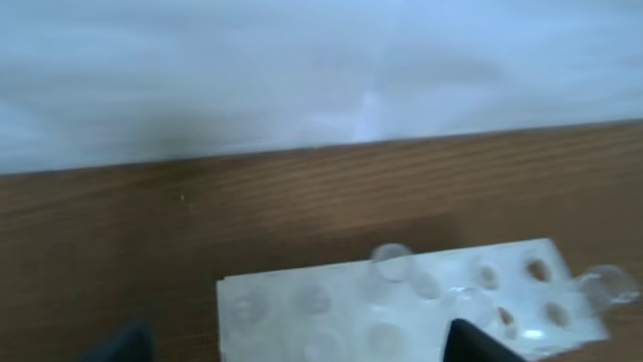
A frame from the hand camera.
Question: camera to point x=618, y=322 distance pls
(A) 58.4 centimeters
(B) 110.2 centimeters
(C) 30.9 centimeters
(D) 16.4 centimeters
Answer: C

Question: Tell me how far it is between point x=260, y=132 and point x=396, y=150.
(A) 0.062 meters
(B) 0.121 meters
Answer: B

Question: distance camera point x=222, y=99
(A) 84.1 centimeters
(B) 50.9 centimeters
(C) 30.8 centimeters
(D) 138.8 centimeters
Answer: C

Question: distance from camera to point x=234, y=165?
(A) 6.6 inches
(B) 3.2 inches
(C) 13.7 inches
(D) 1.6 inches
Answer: C

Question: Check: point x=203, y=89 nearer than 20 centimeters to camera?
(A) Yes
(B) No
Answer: B

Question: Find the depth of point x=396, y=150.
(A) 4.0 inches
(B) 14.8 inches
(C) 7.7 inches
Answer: B

